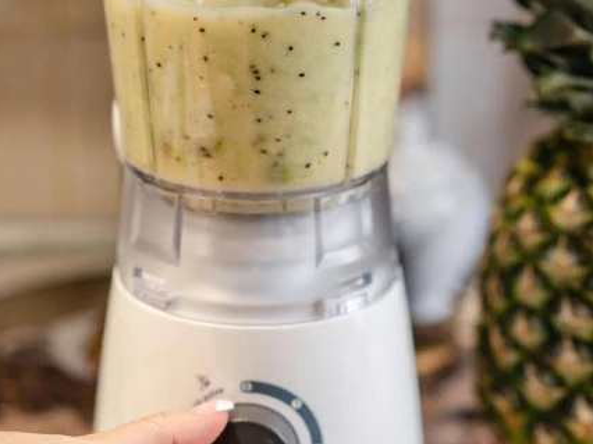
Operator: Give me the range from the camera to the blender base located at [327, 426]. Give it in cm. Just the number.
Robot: 77.7
